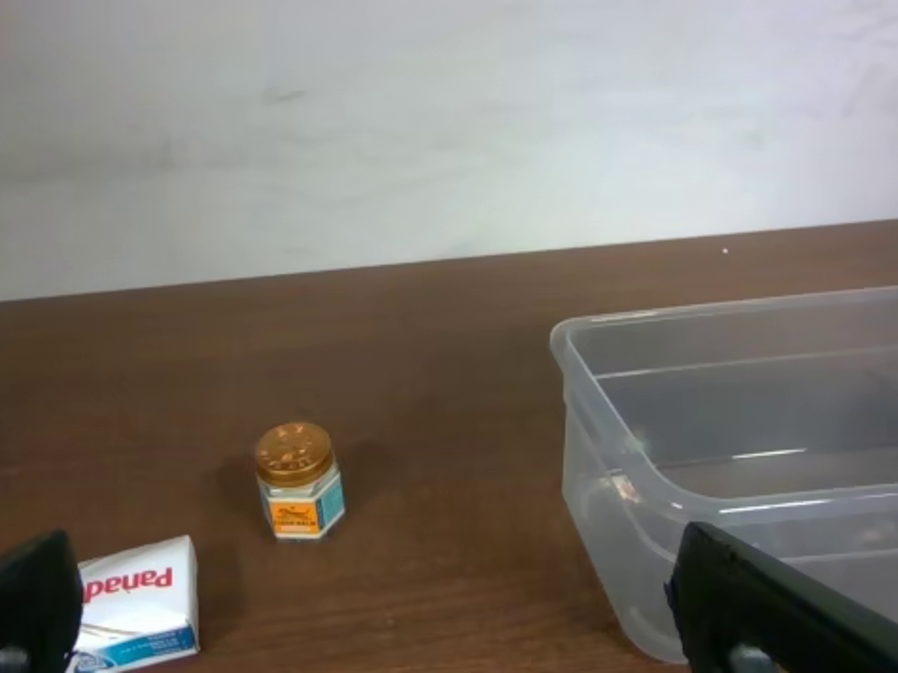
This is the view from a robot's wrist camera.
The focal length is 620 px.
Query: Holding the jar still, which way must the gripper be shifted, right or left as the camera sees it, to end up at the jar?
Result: Left
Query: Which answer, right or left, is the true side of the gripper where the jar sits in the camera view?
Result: Left
